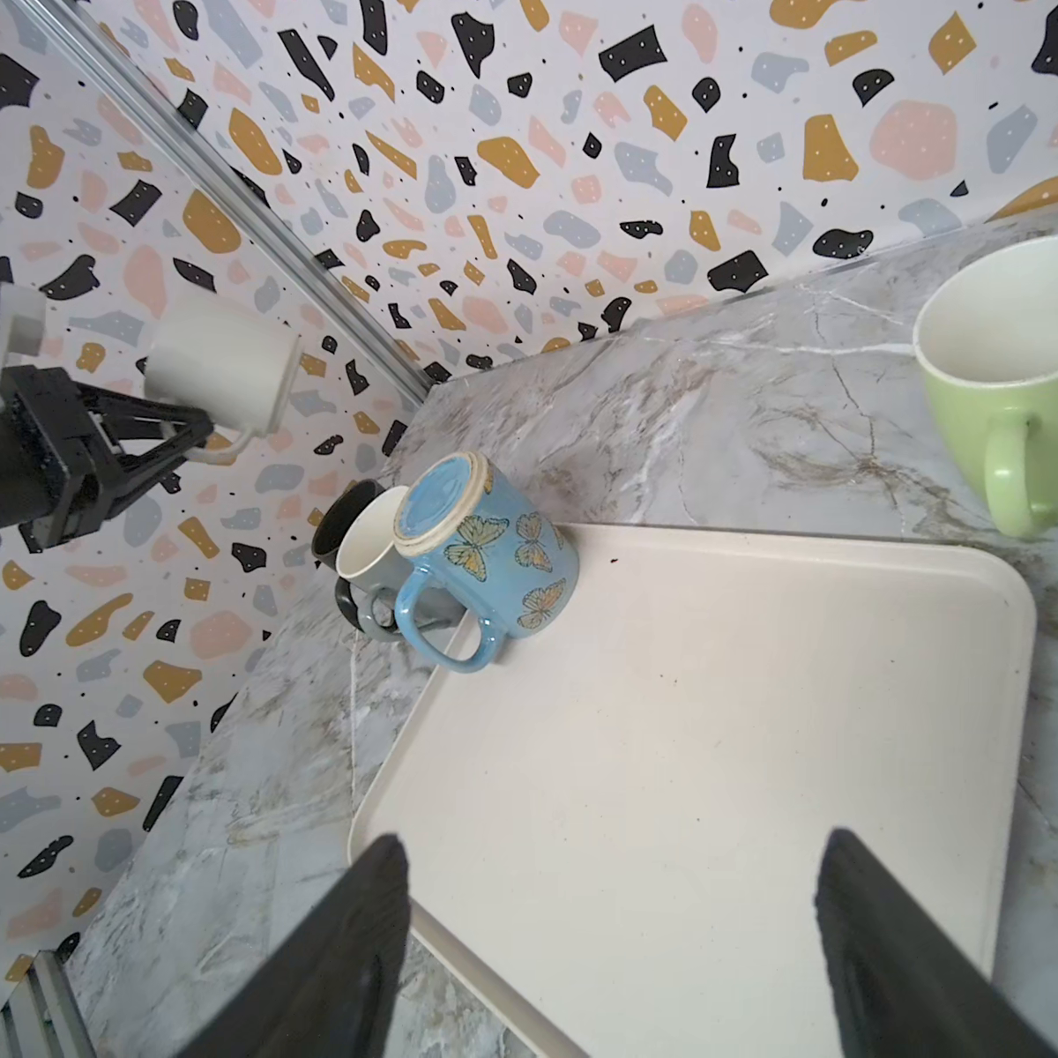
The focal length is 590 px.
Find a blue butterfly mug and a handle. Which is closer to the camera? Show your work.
Blue butterfly mug: pixel (476, 538), depth ≈ 38.3 cm
Handle: pixel (1023, 519), depth ≈ 22.6 cm
Compare the depths: 22.6 < 38.3
Closer: handle
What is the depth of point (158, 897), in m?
0.530
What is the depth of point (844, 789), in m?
0.271
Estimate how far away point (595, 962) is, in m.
0.289
